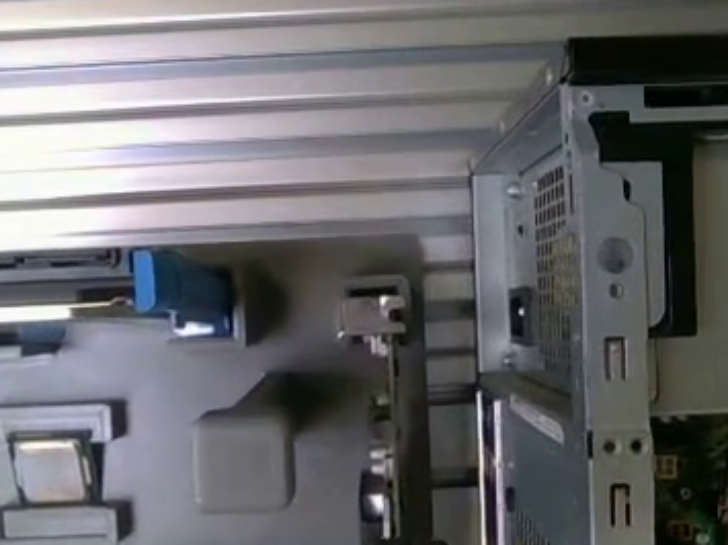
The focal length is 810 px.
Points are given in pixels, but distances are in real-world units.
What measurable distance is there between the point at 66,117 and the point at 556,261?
0.775ft

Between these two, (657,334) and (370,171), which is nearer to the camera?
(657,334)

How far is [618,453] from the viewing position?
20.7cm

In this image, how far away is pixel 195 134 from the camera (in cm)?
38.0

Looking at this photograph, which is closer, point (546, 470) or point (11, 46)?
point (546, 470)

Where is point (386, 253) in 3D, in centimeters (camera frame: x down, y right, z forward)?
(-0.9, 1.0, 37.7)

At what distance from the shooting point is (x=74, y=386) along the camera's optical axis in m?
0.365

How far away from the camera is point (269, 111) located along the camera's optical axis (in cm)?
38.2

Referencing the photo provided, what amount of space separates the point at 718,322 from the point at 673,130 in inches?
2.15

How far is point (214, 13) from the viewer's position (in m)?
0.382

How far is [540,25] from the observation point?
1.262 ft

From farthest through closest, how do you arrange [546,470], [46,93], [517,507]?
[46,93], [517,507], [546,470]

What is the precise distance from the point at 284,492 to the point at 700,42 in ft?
0.552

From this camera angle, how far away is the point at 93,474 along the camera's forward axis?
0.361m

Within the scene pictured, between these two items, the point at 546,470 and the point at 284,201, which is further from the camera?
the point at 284,201

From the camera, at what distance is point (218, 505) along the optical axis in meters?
0.233

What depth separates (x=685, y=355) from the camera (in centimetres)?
22.4

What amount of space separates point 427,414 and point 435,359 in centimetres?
2.6

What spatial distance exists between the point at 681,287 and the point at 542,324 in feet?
0.330

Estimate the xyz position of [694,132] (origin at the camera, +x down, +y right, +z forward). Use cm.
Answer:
(-3.7, 8.7, 21.7)

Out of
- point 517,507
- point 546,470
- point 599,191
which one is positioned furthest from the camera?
point 517,507

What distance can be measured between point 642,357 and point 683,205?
41mm

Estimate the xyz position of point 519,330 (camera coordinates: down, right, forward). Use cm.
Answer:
(2.5, 6.5, 34.1)
